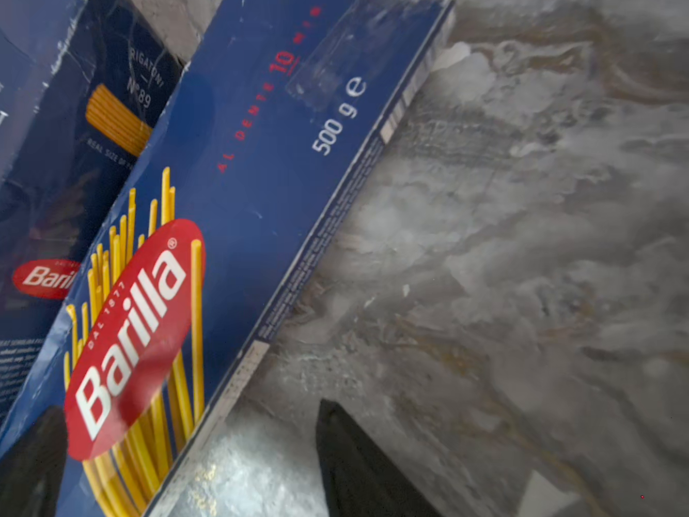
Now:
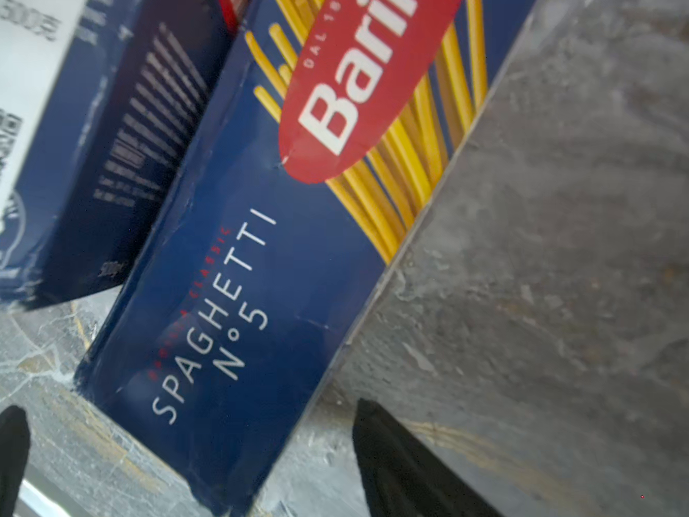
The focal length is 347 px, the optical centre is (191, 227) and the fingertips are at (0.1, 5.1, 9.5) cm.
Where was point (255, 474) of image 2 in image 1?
out of view
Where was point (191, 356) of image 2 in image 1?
out of view
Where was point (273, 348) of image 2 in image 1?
out of view
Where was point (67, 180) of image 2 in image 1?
out of view
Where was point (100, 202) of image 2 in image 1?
out of view
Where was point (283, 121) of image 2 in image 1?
[68, 392]
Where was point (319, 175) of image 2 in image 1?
[79, 454]
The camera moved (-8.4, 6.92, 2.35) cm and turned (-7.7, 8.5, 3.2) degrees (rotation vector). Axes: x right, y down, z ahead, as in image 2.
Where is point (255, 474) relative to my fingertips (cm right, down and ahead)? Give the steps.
Match in image 1: out of view, so can't triangulate
Estimated depth ≈ 10.0 cm
Right of the camera ≈ 1.9 cm
Down from the camera ≈ 6.6 cm
From the fingertips = (right, down, depth) − fingertips = (1.9, 6.6, 10.0) − (0.1, 5.1, 9.5) = (1.8, 1.5, 0.5) cm
Between the fingers? maybe
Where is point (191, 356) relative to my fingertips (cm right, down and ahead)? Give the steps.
Match in image 1: out of view, so can't triangulate
Estimated depth ≈ 10.4 cm
Right of the camera ≈ 0.0 cm
Down from the camera ≈ 3.6 cm
From the fingertips = (right, down, depth) − fingertips = (0.0, 3.6, 10.4) − (0.1, 5.1, 9.5) = (-0.1, -1.5, 0.9) cm
Between the fingers? maybe
